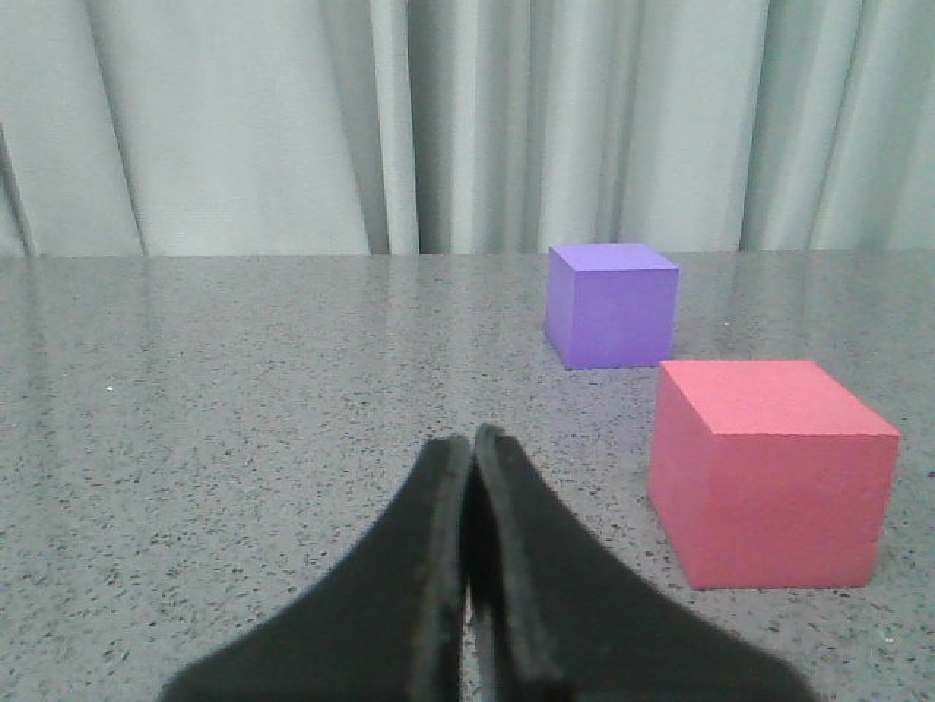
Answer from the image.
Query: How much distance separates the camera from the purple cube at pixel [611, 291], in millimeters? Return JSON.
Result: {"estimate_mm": 399}
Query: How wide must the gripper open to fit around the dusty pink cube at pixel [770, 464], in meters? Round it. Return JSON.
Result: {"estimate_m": 0.08}
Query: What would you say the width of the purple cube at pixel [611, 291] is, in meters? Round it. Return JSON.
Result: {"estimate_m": 0.08}
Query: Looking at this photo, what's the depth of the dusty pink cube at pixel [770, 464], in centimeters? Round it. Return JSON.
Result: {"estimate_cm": 23}
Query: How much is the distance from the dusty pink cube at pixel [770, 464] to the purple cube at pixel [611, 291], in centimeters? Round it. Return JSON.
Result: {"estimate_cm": 18}
